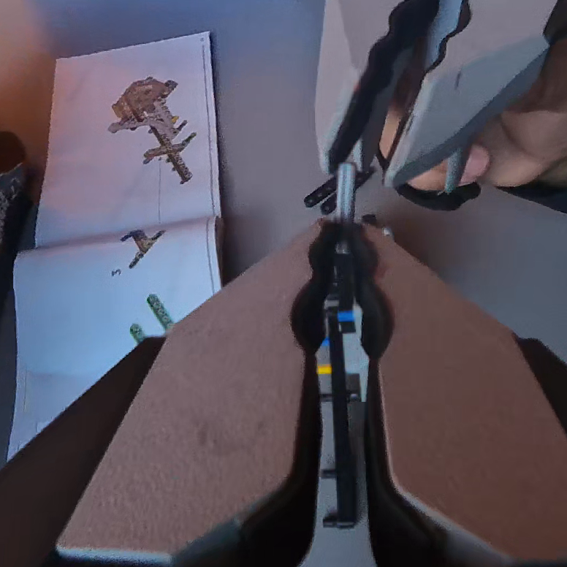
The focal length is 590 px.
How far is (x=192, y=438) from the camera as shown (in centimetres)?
8.0

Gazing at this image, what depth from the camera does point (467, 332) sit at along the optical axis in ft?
0.31

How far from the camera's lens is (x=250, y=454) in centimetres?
7.7

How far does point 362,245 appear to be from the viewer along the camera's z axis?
0.12 meters

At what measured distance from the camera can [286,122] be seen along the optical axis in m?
0.44
